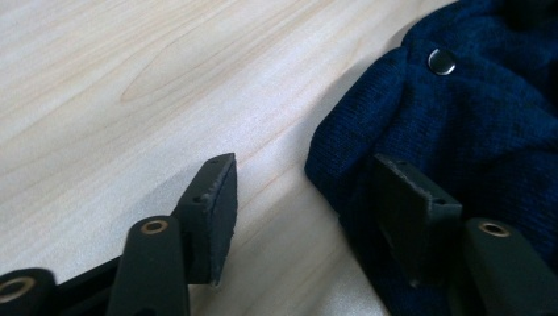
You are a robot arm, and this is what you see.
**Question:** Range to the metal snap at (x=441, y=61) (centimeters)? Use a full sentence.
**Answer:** The camera sees the metal snap at (x=441, y=61) at a depth of 10.9cm.

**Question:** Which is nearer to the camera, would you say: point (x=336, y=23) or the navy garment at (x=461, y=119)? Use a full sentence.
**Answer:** For point (x=336, y=23) versus the navy garment at (x=461, y=119), closer to the camera is the navy garment at (x=461, y=119).

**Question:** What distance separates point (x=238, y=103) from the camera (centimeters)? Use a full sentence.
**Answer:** Looking through the camera, point (x=238, y=103) is about 12.4cm away.

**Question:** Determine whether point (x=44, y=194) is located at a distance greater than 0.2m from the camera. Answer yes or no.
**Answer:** no

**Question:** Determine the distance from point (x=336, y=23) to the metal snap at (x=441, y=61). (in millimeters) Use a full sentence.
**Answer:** Measured in 3D, the distance from point (x=336, y=23) to the metal snap at (x=441, y=61) is 61mm.

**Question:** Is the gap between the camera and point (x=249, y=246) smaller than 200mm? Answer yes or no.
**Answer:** yes

